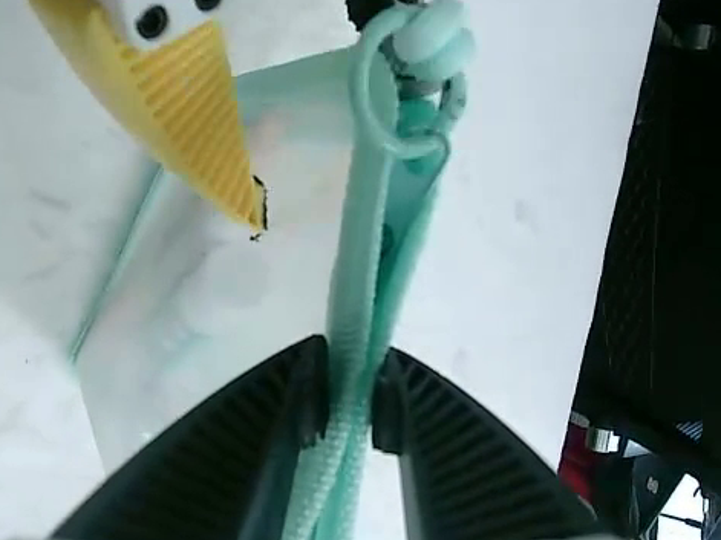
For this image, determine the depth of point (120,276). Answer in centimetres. About 29.3 cm from the camera.
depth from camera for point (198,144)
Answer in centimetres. It's about 15.2 cm away.
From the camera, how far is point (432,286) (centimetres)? I'd estimate 43.3 cm.
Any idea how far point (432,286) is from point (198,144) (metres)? Somewhere around 0.294 m.
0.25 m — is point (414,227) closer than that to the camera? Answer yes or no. yes
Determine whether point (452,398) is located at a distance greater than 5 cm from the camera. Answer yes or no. yes
